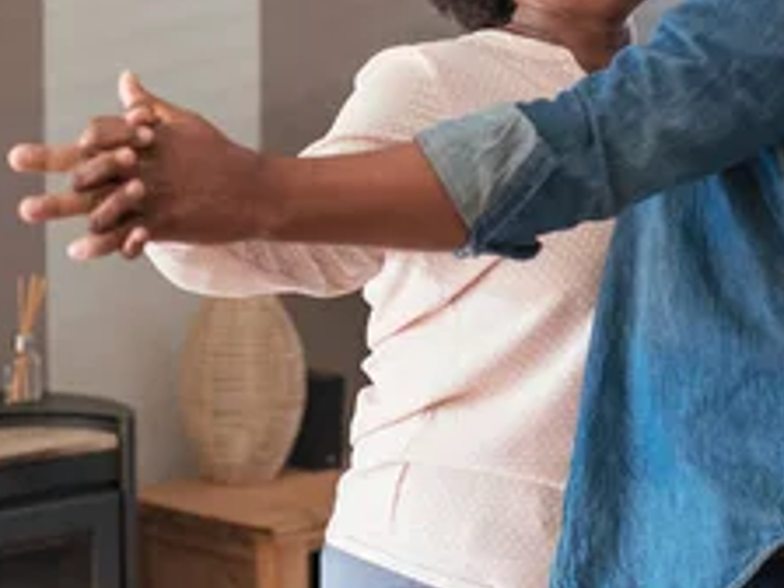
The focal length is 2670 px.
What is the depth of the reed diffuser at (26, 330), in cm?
405.9
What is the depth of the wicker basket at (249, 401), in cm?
453.9
